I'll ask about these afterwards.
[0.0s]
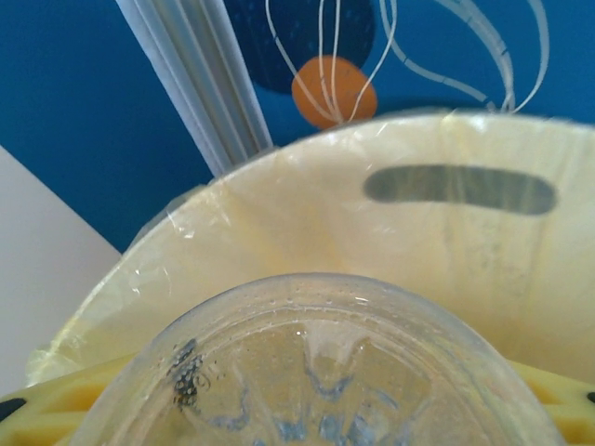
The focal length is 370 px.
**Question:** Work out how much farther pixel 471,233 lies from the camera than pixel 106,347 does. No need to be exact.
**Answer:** ~5 cm

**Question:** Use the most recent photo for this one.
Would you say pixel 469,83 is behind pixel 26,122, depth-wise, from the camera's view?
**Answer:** yes

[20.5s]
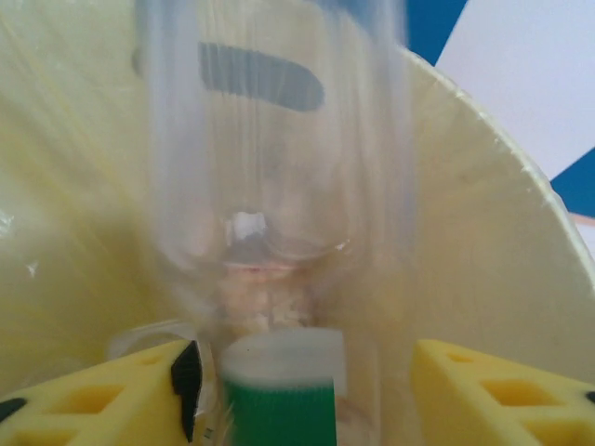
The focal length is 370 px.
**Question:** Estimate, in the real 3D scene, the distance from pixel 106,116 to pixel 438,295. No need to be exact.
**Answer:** ~18 cm

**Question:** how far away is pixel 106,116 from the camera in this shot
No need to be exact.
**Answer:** ~18 cm

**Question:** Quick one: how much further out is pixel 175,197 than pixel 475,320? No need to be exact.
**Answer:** ~5 cm

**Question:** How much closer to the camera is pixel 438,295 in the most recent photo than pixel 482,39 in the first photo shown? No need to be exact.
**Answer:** 3 cm

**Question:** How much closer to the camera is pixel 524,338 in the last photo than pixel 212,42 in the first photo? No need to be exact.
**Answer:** 12 cm

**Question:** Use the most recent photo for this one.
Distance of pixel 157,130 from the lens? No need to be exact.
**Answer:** ~18 cm

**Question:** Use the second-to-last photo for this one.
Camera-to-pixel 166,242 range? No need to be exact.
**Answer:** ~16 cm

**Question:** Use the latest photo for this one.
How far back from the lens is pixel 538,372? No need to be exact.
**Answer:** ~7 cm

